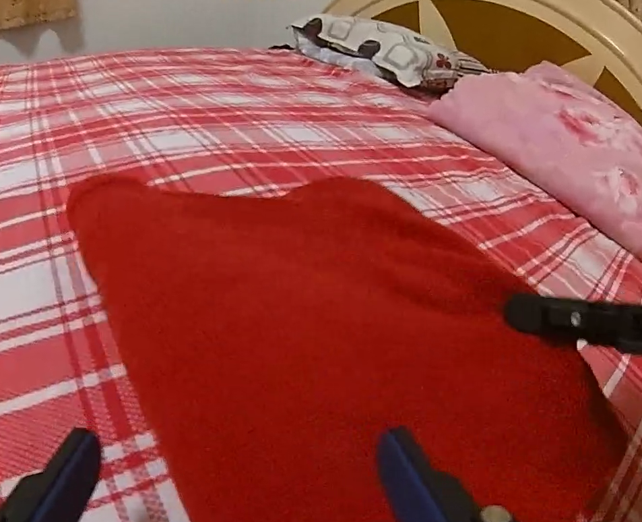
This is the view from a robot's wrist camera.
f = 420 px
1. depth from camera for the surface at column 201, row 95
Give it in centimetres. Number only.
59.3
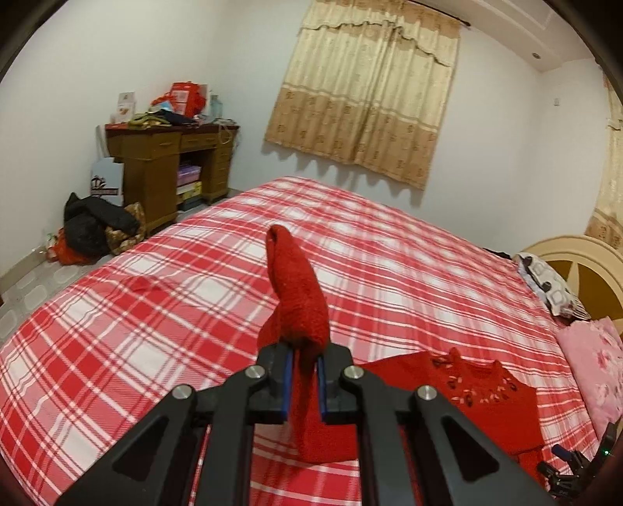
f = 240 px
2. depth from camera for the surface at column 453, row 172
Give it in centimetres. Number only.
174.5
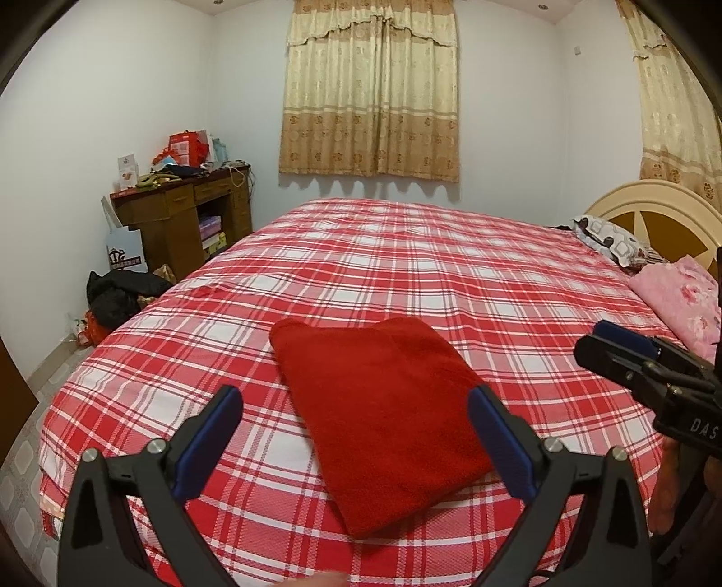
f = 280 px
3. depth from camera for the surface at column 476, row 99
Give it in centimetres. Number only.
162.4
